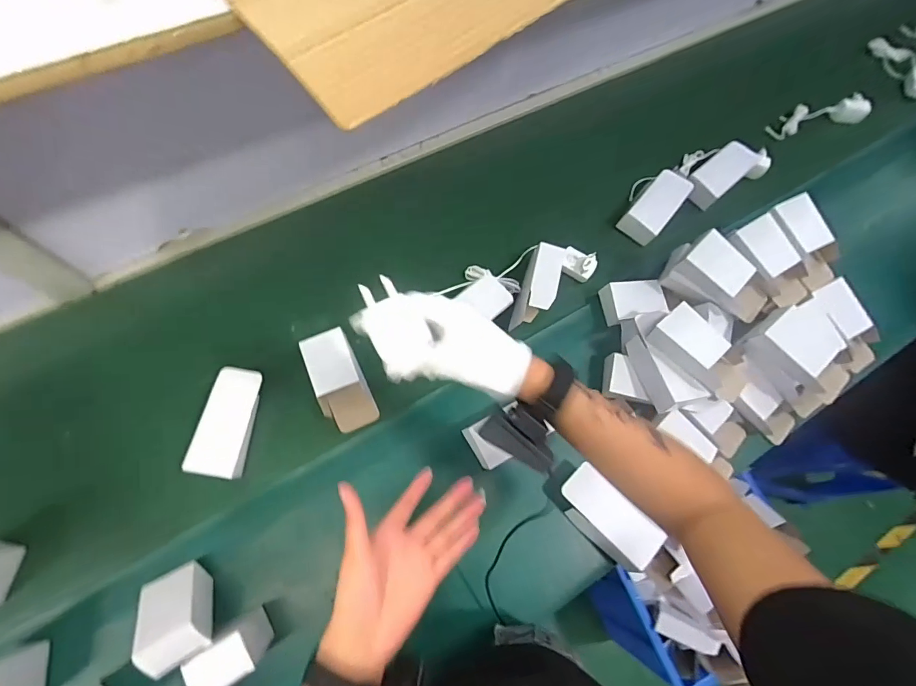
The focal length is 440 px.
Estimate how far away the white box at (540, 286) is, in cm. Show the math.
Edges: (542, 242), (513, 330)
Real size ~ 15.1 cm
Size in the image = sqrt((542 - 513)**2 + (330 - 242)**2) = 93 px
Distance from the camera = focal length * real size / size in the image = 440 * 15.1 / 93 = 71.4 cm
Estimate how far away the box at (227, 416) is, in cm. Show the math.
Edges: (235, 367), (209, 476)
Real size ~ 16.0 cm
Size in the image = sqrt((235 - 209)**2 + (476 - 367)**2) = 112 px
Distance from the camera = focal length * real size / size in the image = 440 * 16.0 / 112 = 62.9 cm
